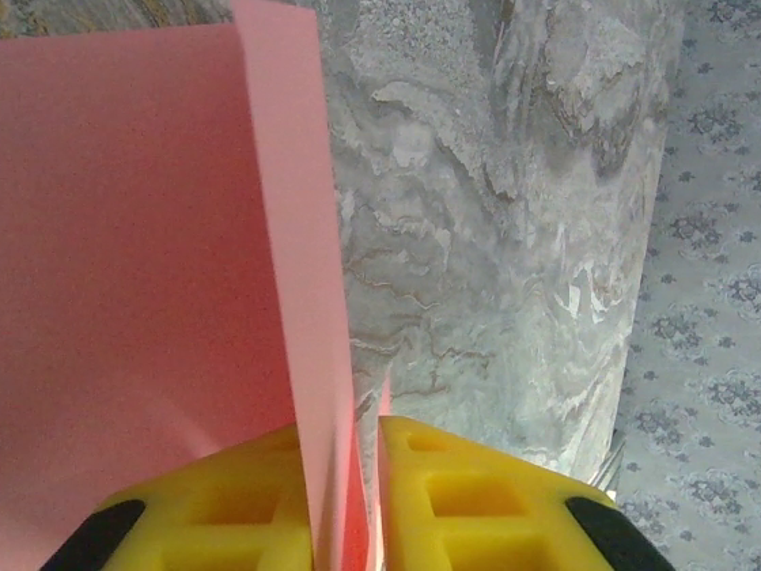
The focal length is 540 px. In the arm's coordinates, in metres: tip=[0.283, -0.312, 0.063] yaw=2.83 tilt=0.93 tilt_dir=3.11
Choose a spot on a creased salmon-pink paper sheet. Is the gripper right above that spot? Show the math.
Creased salmon-pink paper sheet: pixel (125, 292)
Spot straight below the gripper: (211, 381)
Error right in the image ≈ -0.017 m
Error up in the image ≈ 0.025 m
Image right, in the arm's axes = (cos(yaw), sin(yaw)) = (cos(2.83), sin(2.83)) = (-0.952, 0.307)
Image up, in the arm's axes = (-sin(yaw), cos(yaw)) = (-0.307, -0.952)
Move = error right * image right + error up * image up = -0.017 * (-0.952, 0.307) + 0.025 * (-0.307, -0.952) = (0.009, -0.029) m
Target = tip + move = (0.283, -0.312) + (0.009, -0.029) = (0.292, -0.341) m
Length of the move = sqrt(0.009^2 + (-0.029)^2) = 0.030 m
Lined up (within 0.02 m)? 0.030 >= 0.02, so no
